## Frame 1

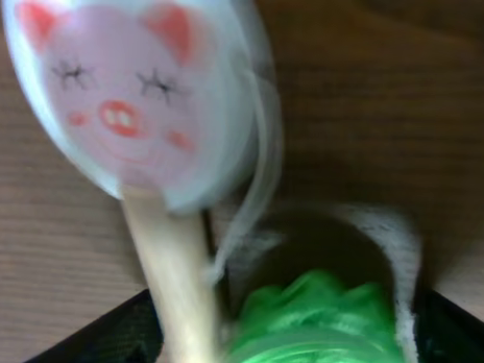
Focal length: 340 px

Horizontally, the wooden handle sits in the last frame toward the left.
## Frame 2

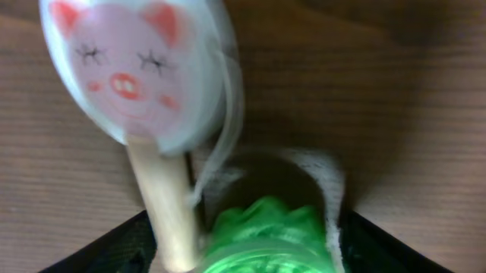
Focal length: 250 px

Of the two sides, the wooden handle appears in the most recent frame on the left.
